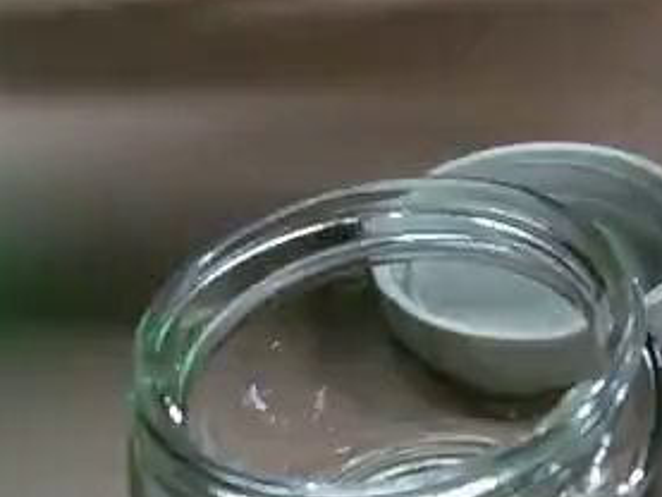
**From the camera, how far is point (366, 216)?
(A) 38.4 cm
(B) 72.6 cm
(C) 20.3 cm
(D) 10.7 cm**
(C)

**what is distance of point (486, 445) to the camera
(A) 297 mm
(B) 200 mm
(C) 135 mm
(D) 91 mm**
(B)

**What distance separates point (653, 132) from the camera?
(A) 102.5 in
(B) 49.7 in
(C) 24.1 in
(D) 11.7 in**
(D)

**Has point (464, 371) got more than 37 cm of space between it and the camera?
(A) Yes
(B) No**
(B)

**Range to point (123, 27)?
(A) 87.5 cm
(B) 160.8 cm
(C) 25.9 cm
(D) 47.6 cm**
(D)

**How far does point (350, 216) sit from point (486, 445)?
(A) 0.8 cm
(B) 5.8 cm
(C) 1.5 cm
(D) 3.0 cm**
(B)

